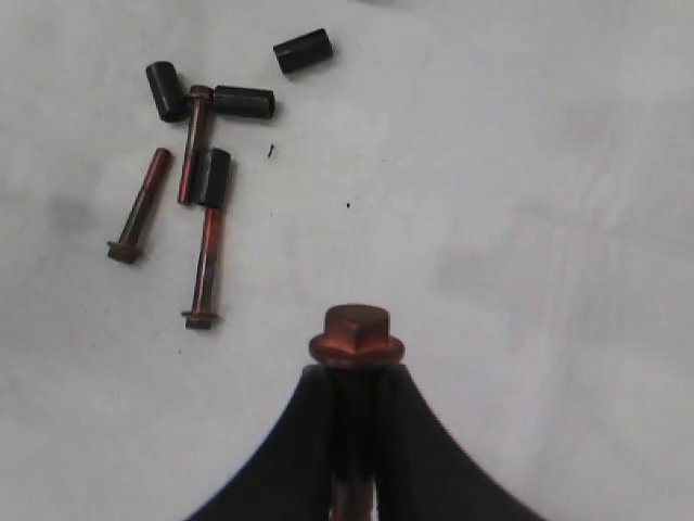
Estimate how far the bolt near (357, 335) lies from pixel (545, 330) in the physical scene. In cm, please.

about 23.7 centimetres

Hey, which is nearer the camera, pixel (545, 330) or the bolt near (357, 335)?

the bolt near (357, 335)

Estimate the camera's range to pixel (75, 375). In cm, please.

about 31.6 centimetres

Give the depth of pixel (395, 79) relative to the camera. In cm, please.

about 34.2 centimetres

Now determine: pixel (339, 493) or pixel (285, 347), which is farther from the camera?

pixel (285, 347)

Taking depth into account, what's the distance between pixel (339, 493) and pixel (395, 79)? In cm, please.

about 28.2 centimetres

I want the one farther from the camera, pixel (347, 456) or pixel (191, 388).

pixel (191, 388)

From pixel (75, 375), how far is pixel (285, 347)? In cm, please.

about 12.5 centimetres

